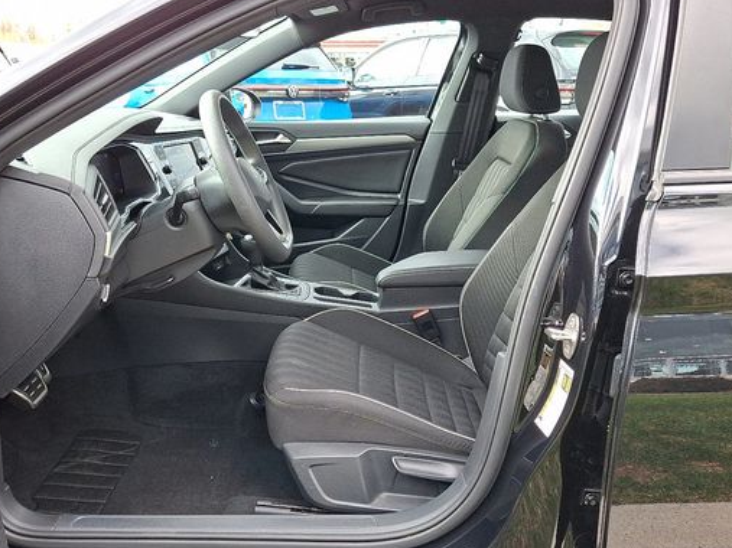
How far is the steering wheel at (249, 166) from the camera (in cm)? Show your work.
Opposite edges: (208, 90), (277, 263)
Physical size: about 37.5 cm
Size in the image = sqrt((277 - 208)^2 + (263 - 90)^2) = 186 px
Focal length: about 670 px
Distance = focal length * physical size / size in the image = 670 * 37.5 / 186 = 135.1 cm
